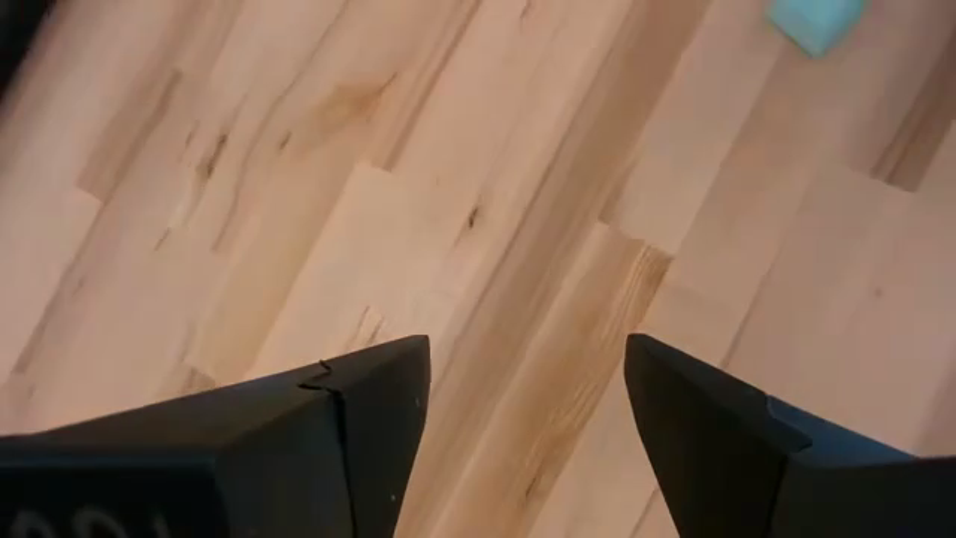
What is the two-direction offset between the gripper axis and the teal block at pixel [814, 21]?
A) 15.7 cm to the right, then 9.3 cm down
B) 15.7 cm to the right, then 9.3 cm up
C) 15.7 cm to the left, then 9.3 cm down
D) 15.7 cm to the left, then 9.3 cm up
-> B)
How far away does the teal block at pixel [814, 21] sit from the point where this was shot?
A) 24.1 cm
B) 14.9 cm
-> A)
